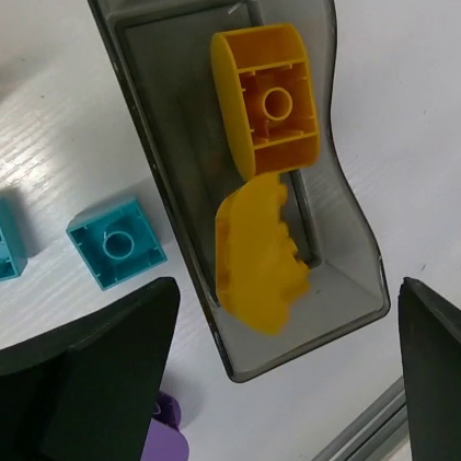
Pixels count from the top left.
<question>With y measured upward from the image's bottom edge, is the y of the orange-yellow brick at (266, 101) less than the y of the loose teal brick at (116, 241)?</question>
<answer>no</answer>
<question>If a horizontal line sweeps up the photo from its bottom edge, which would it touch first, the orange-yellow brick at (266, 101) or the loose teal brick at (116, 241)?</question>
<answer>the loose teal brick</answer>
<question>Would the dark grey bin at (317, 324) be cut away before the middle if you cropped the photo bit by bit from its left side?</question>
<answer>no</answer>
<question>If the picture were rotated 90 degrees to the right, would the orange-yellow brick at (266, 101) sit below or above the loose teal brick at (116, 241)?</question>
<answer>below</answer>
<question>Are both of these false from the camera's view: 'the loose teal brick at (116, 241) is left of the gripper' and 'the gripper is right of the loose teal brick at (116, 241)'?</question>
<answer>no</answer>
